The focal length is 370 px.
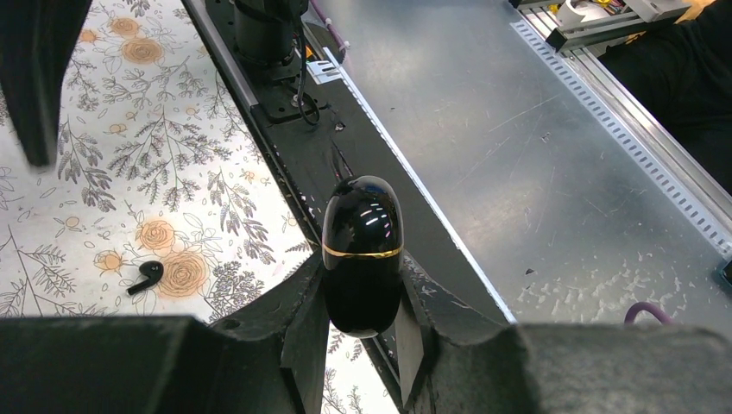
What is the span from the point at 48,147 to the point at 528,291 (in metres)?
0.388

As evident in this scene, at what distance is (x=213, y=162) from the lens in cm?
35.9

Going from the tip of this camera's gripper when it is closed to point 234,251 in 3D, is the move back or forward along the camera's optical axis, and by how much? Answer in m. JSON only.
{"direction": "forward", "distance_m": 0.175}

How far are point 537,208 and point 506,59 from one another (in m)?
0.262

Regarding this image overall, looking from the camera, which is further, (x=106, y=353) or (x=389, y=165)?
(x=389, y=165)

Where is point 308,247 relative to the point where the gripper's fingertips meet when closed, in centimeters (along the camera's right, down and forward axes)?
(-5.3, 1.6, 19.5)

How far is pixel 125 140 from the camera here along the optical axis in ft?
1.135

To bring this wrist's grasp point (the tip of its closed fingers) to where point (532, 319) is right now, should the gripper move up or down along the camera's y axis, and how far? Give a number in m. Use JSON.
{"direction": "down", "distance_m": 0.089}

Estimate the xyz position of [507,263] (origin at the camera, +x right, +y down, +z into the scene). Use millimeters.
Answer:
(148, 55, 390)

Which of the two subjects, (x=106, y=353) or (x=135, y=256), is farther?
(x=135, y=256)

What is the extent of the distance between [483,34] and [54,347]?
2.135ft

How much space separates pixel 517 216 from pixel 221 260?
0.317 m

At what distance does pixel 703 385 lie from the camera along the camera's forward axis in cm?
3.1

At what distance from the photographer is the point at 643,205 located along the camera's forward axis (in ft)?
1.602

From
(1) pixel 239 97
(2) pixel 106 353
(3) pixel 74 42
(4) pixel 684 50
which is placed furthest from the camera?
(4) pixel 684 50

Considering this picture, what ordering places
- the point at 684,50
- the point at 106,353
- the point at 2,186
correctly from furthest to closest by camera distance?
1. the point at 684,50
2. the point at 2,186
3. the point at 106,353

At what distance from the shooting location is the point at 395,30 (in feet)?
1.720

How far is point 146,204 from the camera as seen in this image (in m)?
0.323

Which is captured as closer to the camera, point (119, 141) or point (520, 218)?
point (119, 141)

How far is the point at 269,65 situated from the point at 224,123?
8.8 cm

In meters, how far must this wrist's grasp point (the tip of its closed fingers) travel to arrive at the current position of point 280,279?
0.193

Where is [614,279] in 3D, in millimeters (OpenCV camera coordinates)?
(280, 77, 417)

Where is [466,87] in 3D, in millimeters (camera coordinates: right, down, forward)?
(135, -169, 506)

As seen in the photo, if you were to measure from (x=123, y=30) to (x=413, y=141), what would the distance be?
1.132 feet

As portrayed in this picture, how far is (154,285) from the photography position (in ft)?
0.967

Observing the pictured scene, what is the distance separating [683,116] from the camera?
28.10 inches

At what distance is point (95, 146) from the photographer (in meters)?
0.336
